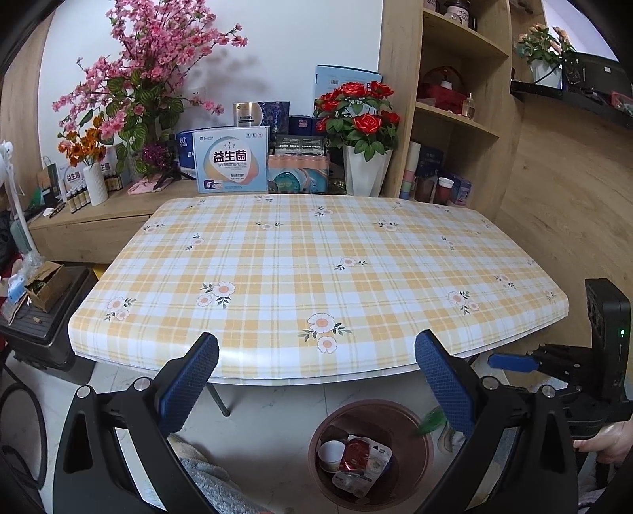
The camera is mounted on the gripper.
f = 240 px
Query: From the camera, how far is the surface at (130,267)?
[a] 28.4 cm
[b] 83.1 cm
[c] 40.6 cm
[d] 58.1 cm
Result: c
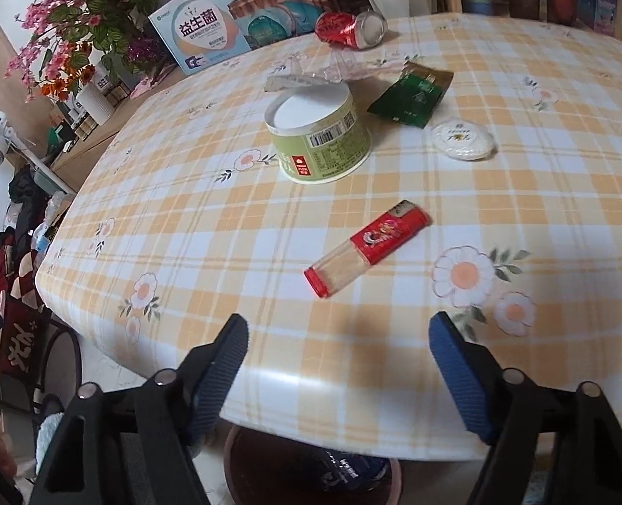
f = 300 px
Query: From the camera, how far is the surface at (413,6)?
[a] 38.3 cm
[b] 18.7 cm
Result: a
